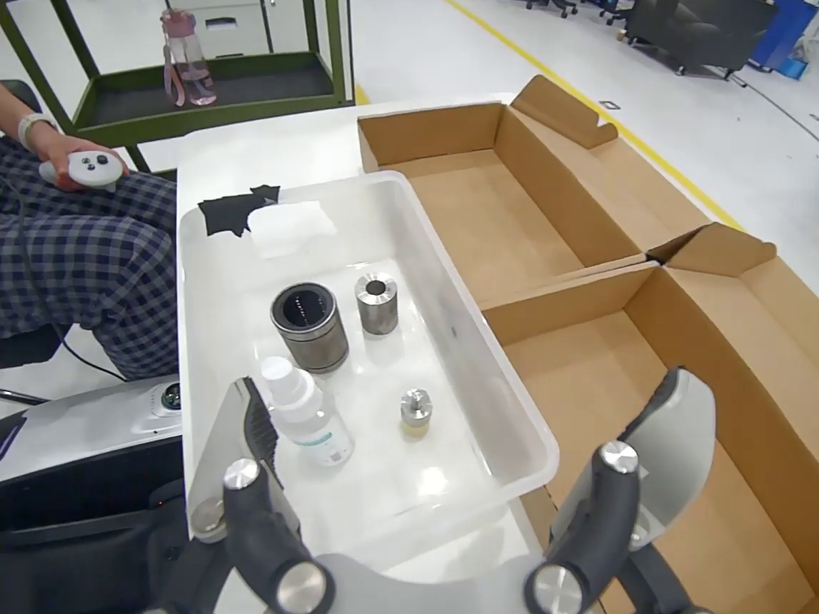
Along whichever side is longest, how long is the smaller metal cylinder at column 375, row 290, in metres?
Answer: 0.059 metres
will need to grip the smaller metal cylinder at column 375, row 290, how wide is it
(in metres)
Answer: 0.035 metres
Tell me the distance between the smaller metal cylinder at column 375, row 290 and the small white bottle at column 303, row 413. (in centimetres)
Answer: 15.6 centimetres
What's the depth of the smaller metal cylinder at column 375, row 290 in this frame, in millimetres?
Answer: 324 millimetres
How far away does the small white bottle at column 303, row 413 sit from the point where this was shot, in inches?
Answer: 7.9 inches
